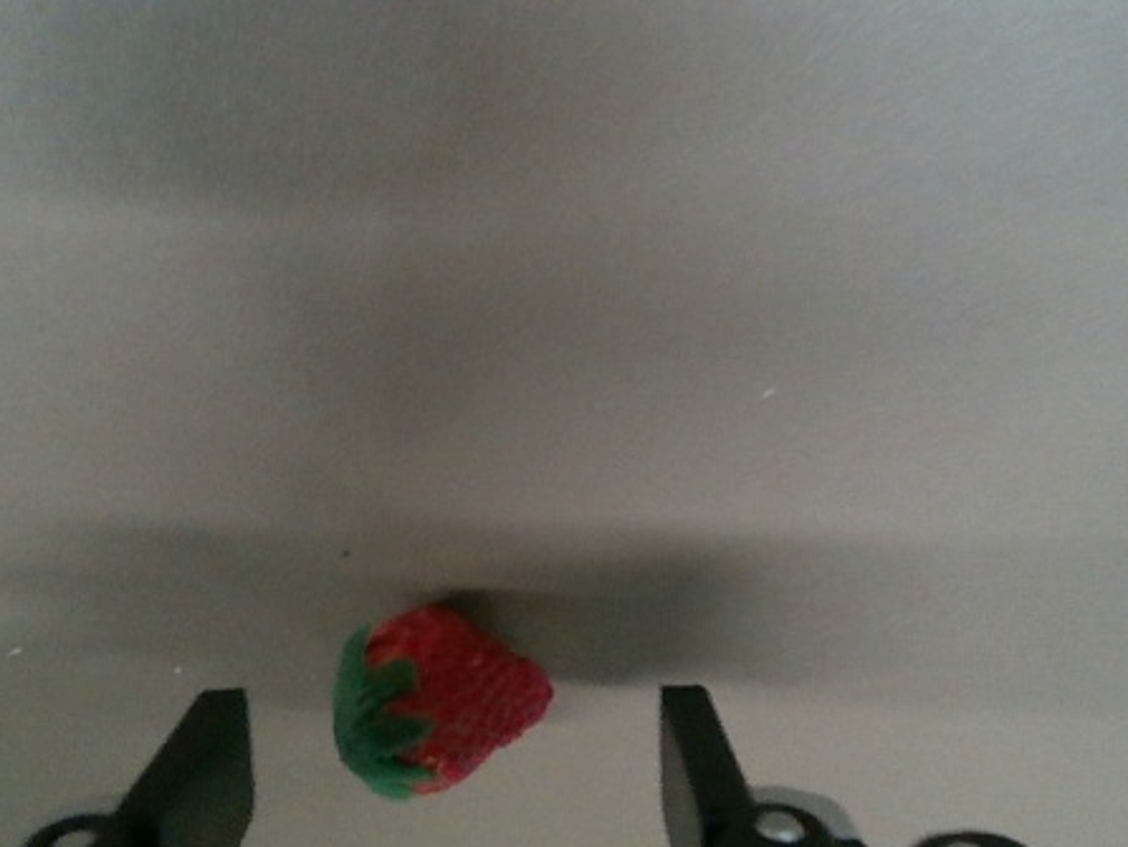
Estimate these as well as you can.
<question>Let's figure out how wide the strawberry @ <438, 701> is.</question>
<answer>Around 32 mm, I'd say.</answer>
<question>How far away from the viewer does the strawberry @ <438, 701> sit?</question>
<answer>Roughly 156 mm.</answer>
